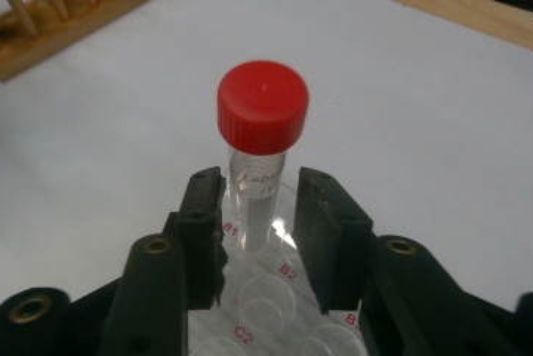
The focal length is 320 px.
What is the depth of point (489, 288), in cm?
16.5
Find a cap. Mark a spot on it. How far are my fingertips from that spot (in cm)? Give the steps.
Where the fingertips would meet: at (252, 196), depth ≈ 11.2 cm
Cap: at (261, 92), depth ≈ 7.1 cm
Forward = object depth - fingertip depth = 7.1 - 11.2 = -4.1 cm
Right of the fingertips ≈ -0.1 cm
Down from the fingertips ≈ -2.5 cm
Distance = √(forward² + right² + down²) = √((-4.1)² + (-0.1)² + (-2.5)²) = 4.8 cm
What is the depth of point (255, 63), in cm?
7.5
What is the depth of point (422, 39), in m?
0.271
